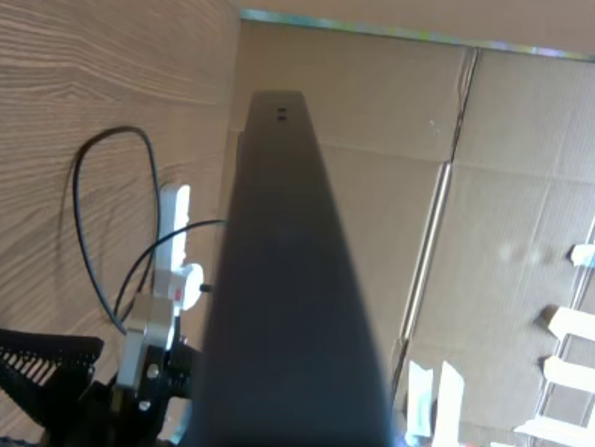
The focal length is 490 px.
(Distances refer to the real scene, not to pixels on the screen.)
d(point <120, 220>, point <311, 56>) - 599 millimeters
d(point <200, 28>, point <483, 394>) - 918 millimeters
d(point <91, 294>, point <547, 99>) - 867 millimeters
